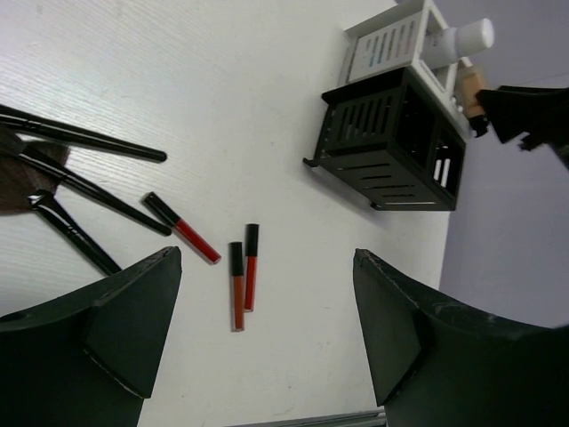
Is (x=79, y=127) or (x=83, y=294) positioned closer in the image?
(x=83, y=294)

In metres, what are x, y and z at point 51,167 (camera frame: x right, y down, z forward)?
(-0.183, -0.040, 0.278)

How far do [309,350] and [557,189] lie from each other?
1.936 ft

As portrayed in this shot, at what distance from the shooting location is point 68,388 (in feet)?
0.237

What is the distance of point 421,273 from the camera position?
69.3cm

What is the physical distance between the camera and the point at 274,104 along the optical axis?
1.441ft

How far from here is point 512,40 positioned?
2.215 ft

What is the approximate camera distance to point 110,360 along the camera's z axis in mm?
90

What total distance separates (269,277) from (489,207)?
0.576 m

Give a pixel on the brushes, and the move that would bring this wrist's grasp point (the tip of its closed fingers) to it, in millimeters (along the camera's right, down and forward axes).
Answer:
[90,189], offset (-156, -41, 148)

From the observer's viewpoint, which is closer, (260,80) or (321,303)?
(260,80)

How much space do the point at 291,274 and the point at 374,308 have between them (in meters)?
0.353

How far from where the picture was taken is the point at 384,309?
0.342 feet

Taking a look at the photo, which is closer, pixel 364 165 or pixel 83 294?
pixel 83 294

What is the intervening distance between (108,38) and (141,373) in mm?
314

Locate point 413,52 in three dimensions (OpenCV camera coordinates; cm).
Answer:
(15.9, -19.3, 40.5)

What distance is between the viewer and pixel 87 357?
79 millimetres

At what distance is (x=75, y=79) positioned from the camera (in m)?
0.297
